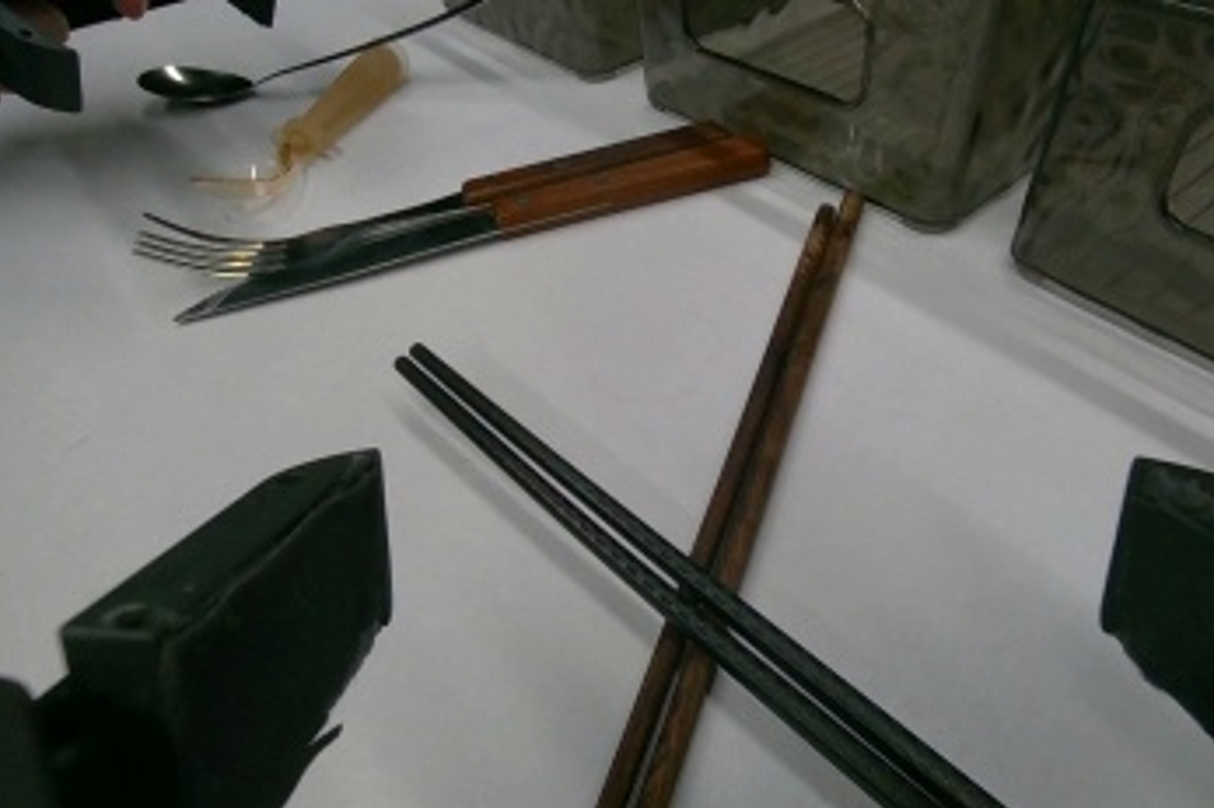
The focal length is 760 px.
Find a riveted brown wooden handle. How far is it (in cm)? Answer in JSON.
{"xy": [722, 162], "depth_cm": 26.3}
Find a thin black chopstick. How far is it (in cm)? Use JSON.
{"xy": [883, 757], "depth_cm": 13.2}
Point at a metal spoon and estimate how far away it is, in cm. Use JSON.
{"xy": [190, 85], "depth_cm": 35.9}
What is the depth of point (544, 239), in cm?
25.7
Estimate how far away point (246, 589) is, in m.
0.062
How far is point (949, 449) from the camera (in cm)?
18.0
